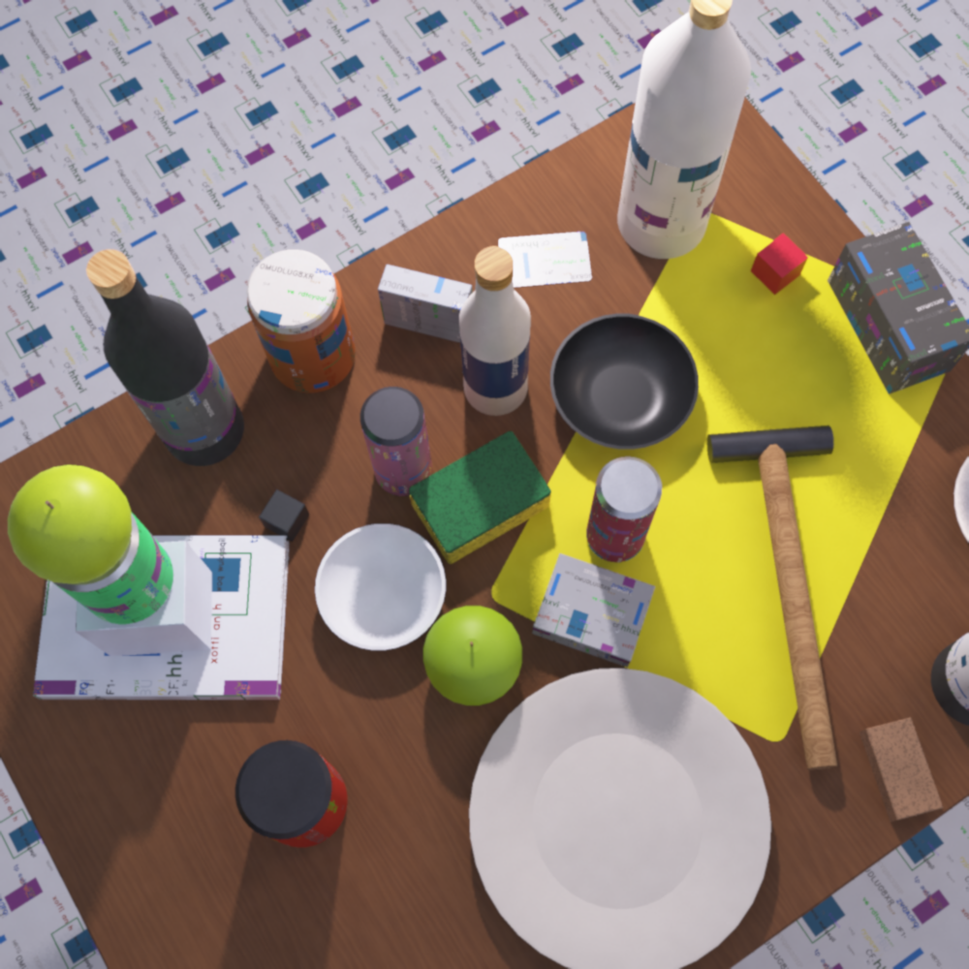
**Question:** the depth at the box at column 593, row 609, in cm? Just the number.
**Answer:** 107.4

**Question:** Estimate the true distance between the card at column 548, row 259 and point column 797, row 639. In cm, please. Just the number.
**Answer:** 43.5

**Question:** closer to camera: the card at column 548, row 259 or the jar at column 301, row 321?
**Answer:** jar

**Question:** Which one is closer up, point column 100, row 674 or point column 541, row 114?
**Answer:** point column 100, row 674

**Question:** If you measured from the camera, would point column 797, row 639 or point column 246, row 85 be closer?
**Answer:** point column 797, row 639

